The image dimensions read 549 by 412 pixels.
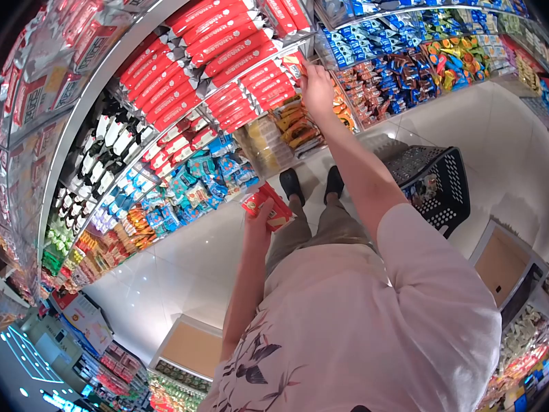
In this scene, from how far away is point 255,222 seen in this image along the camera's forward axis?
426 mm

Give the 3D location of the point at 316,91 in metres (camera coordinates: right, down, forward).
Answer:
(0.090, -0.250, 0.403)

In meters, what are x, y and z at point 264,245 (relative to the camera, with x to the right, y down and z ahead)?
(-0.022, 0.084, 0.441)

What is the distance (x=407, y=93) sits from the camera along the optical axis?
0.604 m

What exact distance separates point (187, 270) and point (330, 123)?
1904 mm

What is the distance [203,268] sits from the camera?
176.8 centimetres

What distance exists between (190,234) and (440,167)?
1830 mm

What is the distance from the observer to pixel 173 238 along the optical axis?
170.0 cm

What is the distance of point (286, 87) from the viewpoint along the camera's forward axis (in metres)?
0.477

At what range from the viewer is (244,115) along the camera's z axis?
0.514 m

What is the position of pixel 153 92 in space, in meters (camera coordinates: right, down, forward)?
(-0.182, -0.171, 0.244)

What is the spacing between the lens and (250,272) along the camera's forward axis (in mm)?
408

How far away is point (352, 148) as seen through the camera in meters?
0.354

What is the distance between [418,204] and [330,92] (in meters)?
0.979

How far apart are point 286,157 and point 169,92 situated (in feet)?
1.918

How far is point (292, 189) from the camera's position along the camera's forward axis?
50.53 inches

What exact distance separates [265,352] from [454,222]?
106.7cm

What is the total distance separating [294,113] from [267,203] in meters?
0.395
